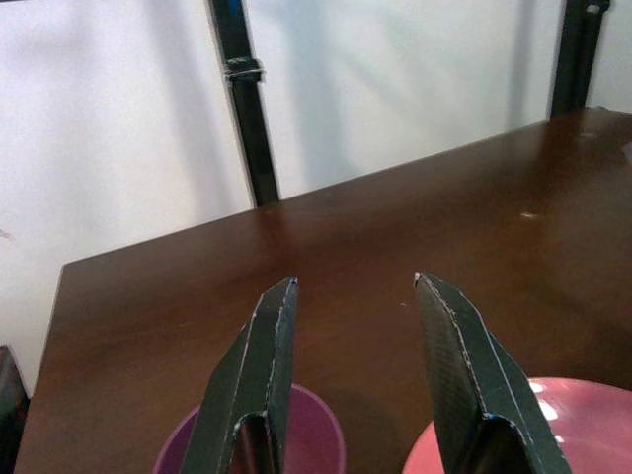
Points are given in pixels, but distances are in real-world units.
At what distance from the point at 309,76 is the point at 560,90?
0.590 meters

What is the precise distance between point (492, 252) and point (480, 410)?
407mm

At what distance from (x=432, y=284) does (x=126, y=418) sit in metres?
0.312

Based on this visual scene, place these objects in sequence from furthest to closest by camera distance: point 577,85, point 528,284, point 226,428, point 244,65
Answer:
point 577,85 > point 244,65 > point 528,284 > point 226,428

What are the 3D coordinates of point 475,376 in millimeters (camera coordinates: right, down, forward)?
(28, 25, 72)

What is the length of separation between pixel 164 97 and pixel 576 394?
29.29 inches

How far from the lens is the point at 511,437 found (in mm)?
63

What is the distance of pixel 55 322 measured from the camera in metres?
0.429

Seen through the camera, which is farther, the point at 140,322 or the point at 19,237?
the point at 19,237

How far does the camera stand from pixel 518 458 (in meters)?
0.062

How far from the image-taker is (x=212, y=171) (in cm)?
83.2

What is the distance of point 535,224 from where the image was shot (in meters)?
0.480

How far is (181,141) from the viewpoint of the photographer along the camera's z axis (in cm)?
77.8

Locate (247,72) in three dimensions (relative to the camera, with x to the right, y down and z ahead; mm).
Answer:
(-110, -250, 616)

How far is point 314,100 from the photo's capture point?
0.851 meters

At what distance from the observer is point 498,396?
6.9 cm

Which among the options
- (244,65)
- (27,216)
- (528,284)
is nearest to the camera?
(528,284)

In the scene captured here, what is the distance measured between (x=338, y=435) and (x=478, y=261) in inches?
11.25

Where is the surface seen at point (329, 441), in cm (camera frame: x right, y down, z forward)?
(0.5, 11.1, 21.6)

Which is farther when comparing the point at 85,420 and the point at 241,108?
the point at 241,108

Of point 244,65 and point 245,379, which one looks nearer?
point 245,379

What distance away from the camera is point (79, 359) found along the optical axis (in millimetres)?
374

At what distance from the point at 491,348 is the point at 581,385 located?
0.243 meters
